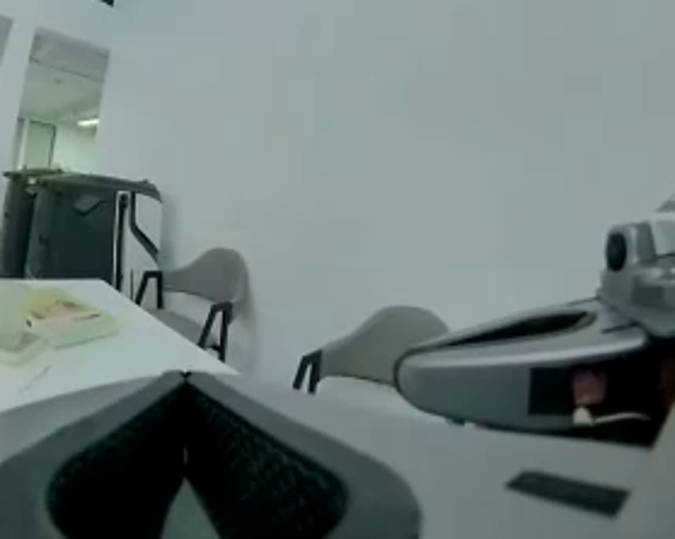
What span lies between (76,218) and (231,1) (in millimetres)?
1577

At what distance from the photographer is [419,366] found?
18.0 cm

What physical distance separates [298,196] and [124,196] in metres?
0.873

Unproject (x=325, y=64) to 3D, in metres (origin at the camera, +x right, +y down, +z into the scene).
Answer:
(0.000, -0.894, 1.506)

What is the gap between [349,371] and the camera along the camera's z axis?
131.4 centimetres

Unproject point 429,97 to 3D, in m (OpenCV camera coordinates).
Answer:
(0.368, -0.602, 1.320)

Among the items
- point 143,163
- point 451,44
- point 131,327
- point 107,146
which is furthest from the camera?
point 107,146

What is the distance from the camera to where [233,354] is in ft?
5.878

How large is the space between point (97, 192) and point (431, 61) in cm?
155.4

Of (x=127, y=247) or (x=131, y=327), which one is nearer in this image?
(x=131, y=327)

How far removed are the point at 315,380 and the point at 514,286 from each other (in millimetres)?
697

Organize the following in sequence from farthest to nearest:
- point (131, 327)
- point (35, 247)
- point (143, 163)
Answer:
point (143, 163)
point (35, 247)
point (131, 327)

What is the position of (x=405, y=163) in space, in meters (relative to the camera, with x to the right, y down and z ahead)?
(0.261, -0.379, 1.381)

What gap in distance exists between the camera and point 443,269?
1.342 meters

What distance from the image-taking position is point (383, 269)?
143.9cm

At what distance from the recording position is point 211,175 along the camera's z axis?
1853 millimetres

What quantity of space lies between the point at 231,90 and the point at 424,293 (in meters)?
1.395

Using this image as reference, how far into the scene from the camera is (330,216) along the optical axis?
153.4 centimetres

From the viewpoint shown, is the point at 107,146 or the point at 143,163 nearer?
the point at 143,163

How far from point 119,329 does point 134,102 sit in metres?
2.320

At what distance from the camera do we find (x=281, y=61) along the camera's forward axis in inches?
63.32

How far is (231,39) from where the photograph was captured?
176.0 centimetres

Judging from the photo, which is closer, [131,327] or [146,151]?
[131,327]
